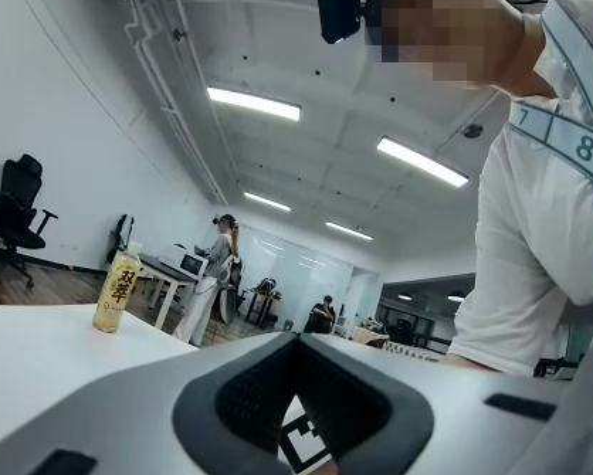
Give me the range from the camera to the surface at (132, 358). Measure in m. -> 0.338 m.
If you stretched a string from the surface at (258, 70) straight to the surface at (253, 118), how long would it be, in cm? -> 102.9 cm.
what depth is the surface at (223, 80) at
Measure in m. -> 2.757 m.
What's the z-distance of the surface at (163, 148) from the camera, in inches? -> 127.4 in.
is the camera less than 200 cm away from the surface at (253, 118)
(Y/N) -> N.
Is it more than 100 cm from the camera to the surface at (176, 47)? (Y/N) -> Y.
